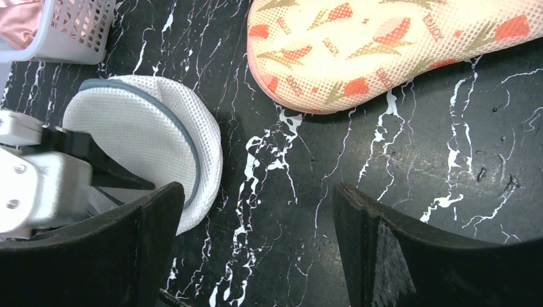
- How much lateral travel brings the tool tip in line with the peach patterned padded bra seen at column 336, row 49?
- That's 6.7 centimetres right.
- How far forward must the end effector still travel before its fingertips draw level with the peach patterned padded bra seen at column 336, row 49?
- 14.3 centimetres more.
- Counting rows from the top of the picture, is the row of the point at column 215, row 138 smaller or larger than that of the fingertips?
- The row number is smaller for the point at column 215, row 138.
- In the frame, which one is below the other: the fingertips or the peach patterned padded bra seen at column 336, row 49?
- The fingertips appear below the peach patterned padded bra seen at column 336, row 49 in the frame.
